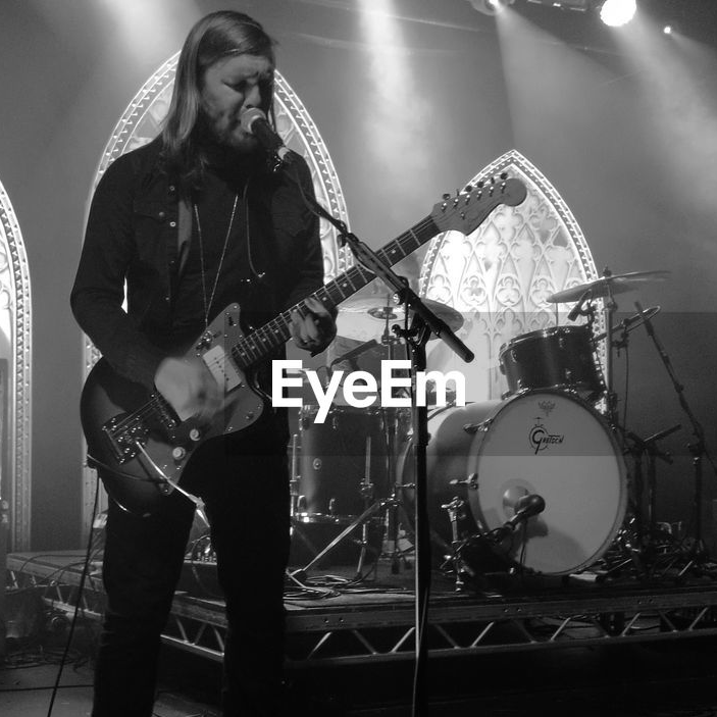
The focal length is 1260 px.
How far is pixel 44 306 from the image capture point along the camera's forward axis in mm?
8433

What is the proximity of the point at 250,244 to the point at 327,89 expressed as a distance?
657 centimetres

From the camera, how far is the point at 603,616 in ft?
17.8

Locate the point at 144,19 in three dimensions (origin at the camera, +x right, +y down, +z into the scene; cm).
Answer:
(-148, -235, 886)

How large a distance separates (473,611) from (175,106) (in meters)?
2.65

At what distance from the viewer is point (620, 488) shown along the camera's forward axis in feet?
18.1

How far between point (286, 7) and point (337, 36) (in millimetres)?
429

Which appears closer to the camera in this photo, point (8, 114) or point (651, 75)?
point (8, 114)

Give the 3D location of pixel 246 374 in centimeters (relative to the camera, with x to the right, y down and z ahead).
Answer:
(-26, 4, 291)

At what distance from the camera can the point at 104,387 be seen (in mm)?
2896

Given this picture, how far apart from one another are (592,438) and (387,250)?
3107 mm

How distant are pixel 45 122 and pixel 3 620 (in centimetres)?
381

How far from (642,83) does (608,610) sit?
6.26 meters

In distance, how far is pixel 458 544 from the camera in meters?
5.39

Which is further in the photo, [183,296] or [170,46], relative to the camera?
[170,46]

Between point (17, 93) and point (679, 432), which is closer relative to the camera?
point (17, 93)

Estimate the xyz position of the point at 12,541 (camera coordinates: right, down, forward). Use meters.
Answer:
(-2.22, 1.18, 8.21)

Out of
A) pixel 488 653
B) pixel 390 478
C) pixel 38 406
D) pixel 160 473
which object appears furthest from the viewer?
pixel 38 406

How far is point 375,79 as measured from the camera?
31.4ft

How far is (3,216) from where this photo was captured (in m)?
8.44

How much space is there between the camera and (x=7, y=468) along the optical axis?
823 centimetres

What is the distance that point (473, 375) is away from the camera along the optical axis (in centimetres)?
1030

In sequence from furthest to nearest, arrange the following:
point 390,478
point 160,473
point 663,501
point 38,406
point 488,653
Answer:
point 663,501 > point 38,406 > point 390,478 > point 488,653 > point 160,473
